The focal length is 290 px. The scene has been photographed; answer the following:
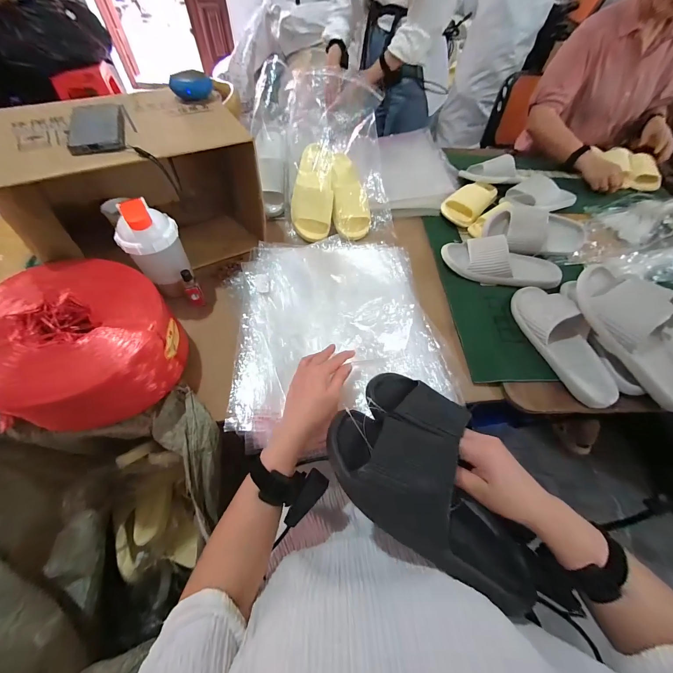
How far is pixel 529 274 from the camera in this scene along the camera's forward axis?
74.4 centimetres

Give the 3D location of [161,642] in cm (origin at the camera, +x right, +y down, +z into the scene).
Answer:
(-15.9, 27.8, 26.4)

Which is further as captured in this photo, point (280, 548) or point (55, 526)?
point (55, 526)

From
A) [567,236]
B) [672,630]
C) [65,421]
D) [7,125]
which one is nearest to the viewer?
[672,630]

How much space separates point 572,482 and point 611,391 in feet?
3.080

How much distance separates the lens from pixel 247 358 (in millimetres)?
495

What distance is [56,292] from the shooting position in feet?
1.523

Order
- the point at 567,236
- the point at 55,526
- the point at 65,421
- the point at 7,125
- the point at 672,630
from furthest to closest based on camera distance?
the point at 567,236 → the point at 55,526 → the point at 7,125 → the point at 65,421 → the point at 672,630

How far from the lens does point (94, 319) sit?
45.6cm

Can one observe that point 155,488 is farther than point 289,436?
Yes

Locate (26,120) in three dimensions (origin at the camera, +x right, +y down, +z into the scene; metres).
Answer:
(-0.557, -0.388, 0.524)

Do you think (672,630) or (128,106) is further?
(128,106)

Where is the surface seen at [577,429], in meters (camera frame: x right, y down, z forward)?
(0.979, 0.377, 1.184)

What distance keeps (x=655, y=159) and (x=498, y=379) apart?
1.216m

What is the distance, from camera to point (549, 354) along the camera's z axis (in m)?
0.566

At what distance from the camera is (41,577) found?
0.545 m

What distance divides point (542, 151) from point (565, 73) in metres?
0.254

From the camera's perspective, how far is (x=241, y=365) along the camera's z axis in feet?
1.591

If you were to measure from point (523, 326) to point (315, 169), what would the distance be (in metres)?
0.597

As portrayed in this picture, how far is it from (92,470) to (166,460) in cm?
13.2

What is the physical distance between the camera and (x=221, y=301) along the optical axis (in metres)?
0.636

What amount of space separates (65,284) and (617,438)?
4.511 ft

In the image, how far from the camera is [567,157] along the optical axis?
3.392 feet
